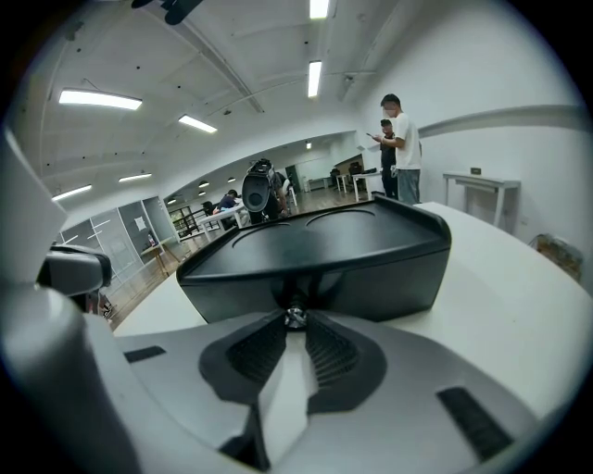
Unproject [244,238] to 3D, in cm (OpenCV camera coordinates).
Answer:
(-7.5, -0.2, 18.7)

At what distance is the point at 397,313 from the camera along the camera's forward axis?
0.099m

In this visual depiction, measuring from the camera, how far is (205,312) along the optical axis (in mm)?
129

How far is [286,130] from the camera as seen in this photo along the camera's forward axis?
3414 mm

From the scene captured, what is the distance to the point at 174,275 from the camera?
1.012 feet

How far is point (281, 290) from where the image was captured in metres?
0.100

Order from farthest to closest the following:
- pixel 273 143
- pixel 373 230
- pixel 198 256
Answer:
pixel 273 143, pixel 198 256, pixel 373 230

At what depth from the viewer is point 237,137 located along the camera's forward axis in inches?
131.87

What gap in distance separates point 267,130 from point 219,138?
145.9 centimetres

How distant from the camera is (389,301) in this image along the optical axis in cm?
9.3

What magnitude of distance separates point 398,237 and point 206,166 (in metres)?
5.164

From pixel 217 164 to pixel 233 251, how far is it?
486.6 centimetres

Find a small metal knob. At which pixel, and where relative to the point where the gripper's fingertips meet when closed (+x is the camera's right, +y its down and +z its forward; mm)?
[295,318], offset (4, 10, -4)

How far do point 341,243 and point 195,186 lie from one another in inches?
231.62

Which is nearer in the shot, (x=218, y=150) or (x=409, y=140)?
(x=409, y=140)

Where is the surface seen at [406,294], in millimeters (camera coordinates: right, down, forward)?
(84, 43, 89)

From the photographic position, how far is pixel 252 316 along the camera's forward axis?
87mm

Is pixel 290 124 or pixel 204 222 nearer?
pixel 204 222
